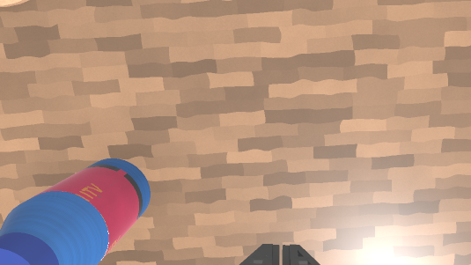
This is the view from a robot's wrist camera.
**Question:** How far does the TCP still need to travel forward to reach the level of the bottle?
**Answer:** around 1.5 in

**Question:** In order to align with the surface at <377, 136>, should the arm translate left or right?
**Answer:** right

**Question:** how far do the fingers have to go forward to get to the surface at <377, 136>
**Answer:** around 4.8 in

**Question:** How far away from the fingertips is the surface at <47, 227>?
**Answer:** around 4.1 in

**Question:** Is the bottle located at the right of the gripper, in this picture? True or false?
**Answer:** false

